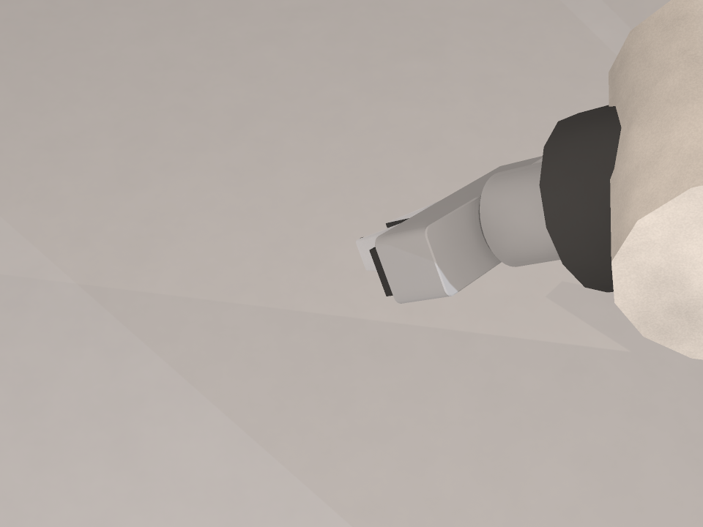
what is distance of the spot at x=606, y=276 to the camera Around 47cm.
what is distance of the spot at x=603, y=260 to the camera Around 46cm.
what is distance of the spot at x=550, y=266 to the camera Around 164cm.
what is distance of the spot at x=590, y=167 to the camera Around 45cm.
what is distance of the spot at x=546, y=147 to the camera Around 47cm.
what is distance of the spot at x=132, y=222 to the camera Around 171cm.
